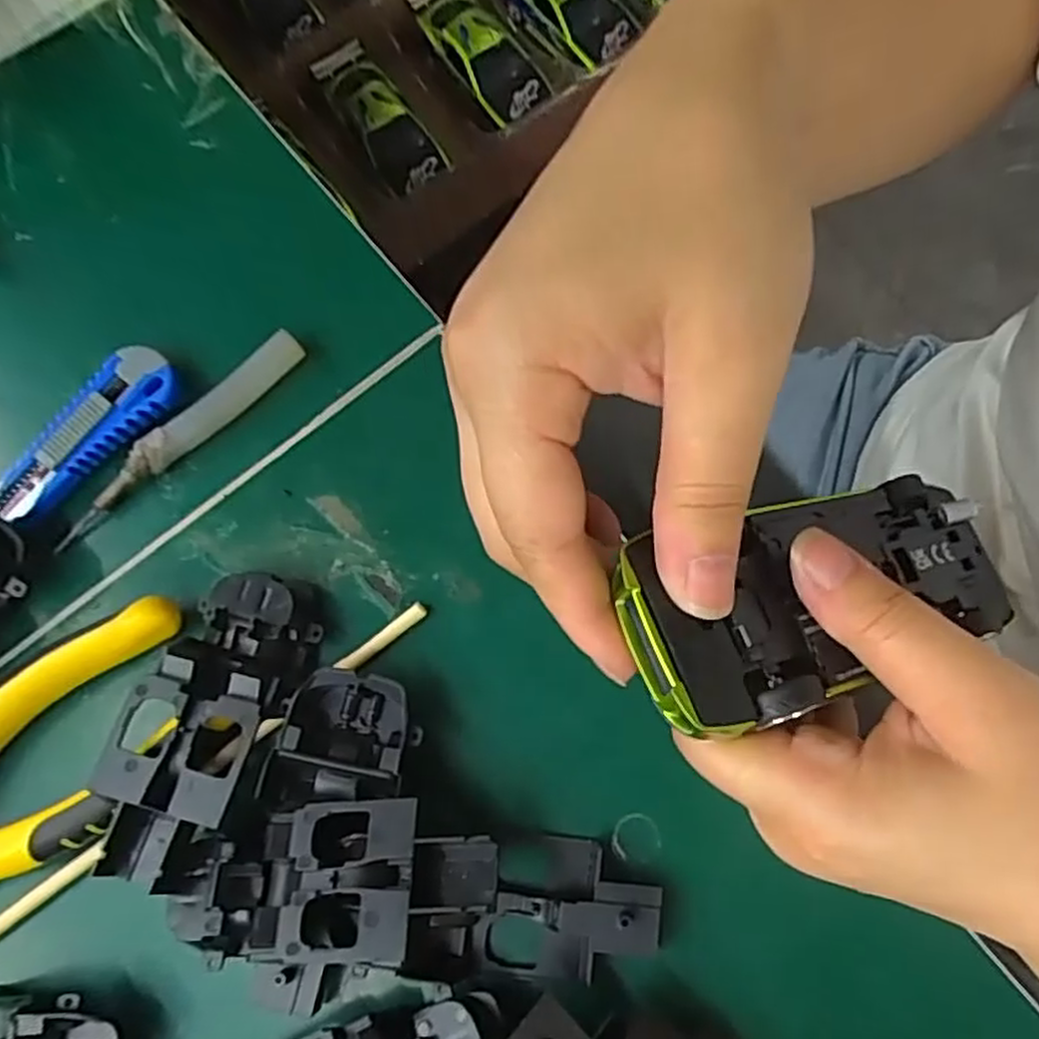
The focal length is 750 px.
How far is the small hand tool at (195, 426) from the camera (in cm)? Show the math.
Opposite edges: (58, 543), (306, 351)
Real span across the line of sight ≈ 11.0 cm
Span in pixels = √((306 - 58)² + (543 - 351)²) = 314 px
Distance = focal length × real span / span in pixels = 750 × 11.0 / 314 = 26.3 cm
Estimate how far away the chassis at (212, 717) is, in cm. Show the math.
Opposite edges: (277, 575), (109, 875)
Real span across the line of sight ≈ 10.9 cm
Span in pixels = √((277 - 109)² + (875 - 575)²) = 344 px
Distance = focal length × real span / span in pixels = 750 × 10.9 / 344 = 23.8 cm
